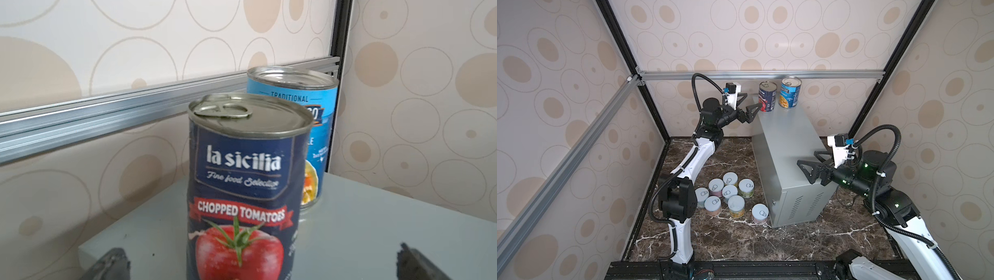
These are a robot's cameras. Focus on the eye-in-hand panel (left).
The gap between the jaw tips and the navy can at (x=240, y=201) is about 4.9 cm.
